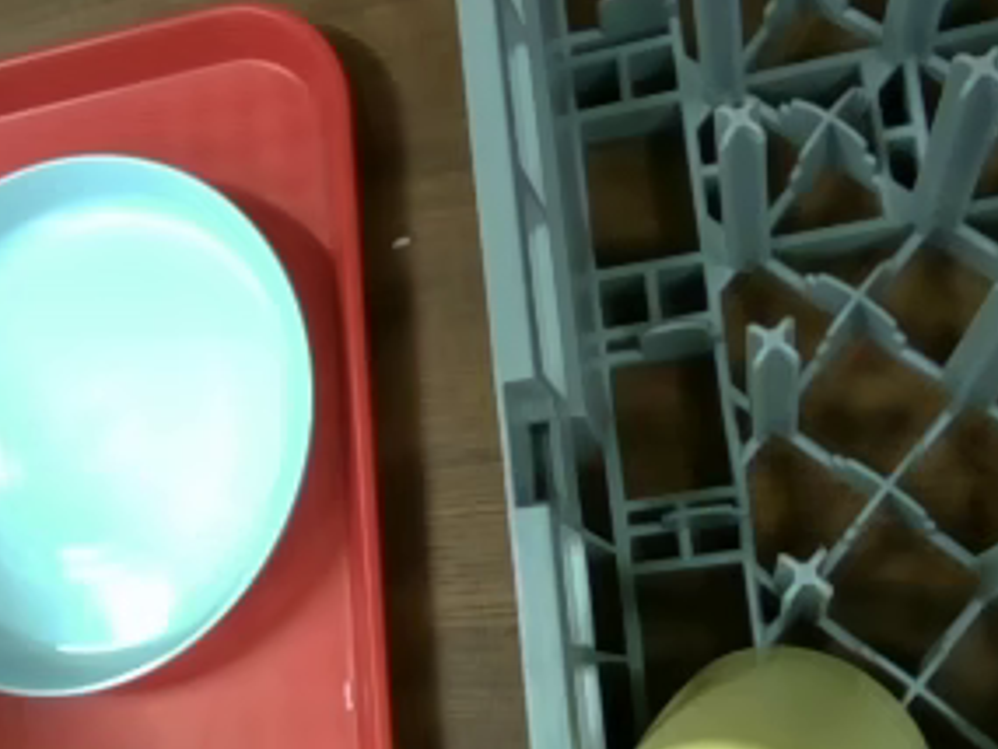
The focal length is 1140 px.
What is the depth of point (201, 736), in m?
0.374
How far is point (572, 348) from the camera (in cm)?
29.0
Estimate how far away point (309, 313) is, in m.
0.381
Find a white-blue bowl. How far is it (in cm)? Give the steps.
Location: (75, 400)
Edges: (75, 159), (75, 691)
Span in the image = 691 − 159 = 532 px
Physical span ≈ 18.4 cm
Distance from the camera = focal length × physical span ÷ span in the image = 1140 × 18.4 ÷ 532 = 39.4 cm
